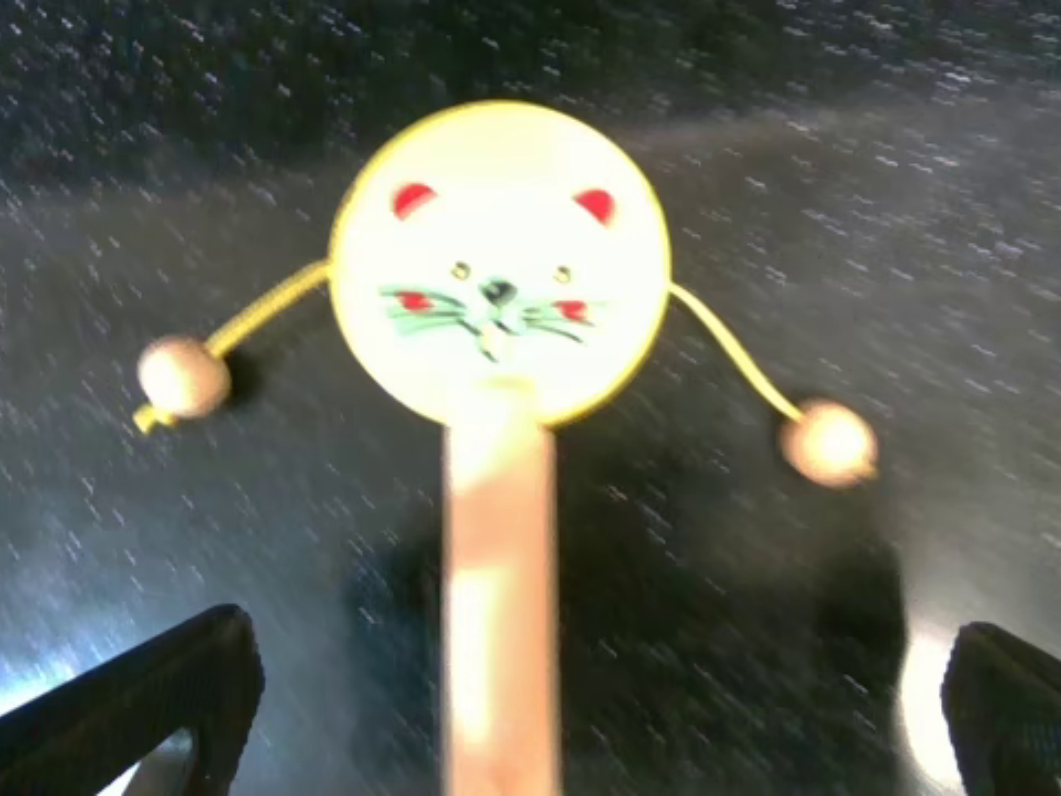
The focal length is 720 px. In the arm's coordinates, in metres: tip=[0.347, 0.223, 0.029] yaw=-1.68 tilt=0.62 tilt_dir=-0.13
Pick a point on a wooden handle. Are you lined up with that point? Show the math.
Wooden handle: pixel (500, 456)
Going straight down, the gripper lands at: (616, 585)
Error right in the picture: about -0.016 m
Error up in the picture: about 0.021 m
Picture right, in the arm's axes = (cos(yaw), sin(yaw)) = (cos(-1.68), sin(-1.68)) = (-0.109, -0.994)
Picture up, in the arm's axes = (-sin(yaw), cos(yaw)) = (0.994, -0.109)
Move = error right * picture right + error up * picture up = -0.016 * (-0.109, -0.994) + 0.021 * (0.994, -0.109) = (0.023, 0.014) m
Target = tip + move = (0.347, 0.223) + (0.023, 0.014) = (0.370, 0.237) m
Distance to move = sqrt(0.023^2 + 0.014^2) = 0.027 m
Lined up (within 0.02 m)? 0.027 >= 0.02, so no
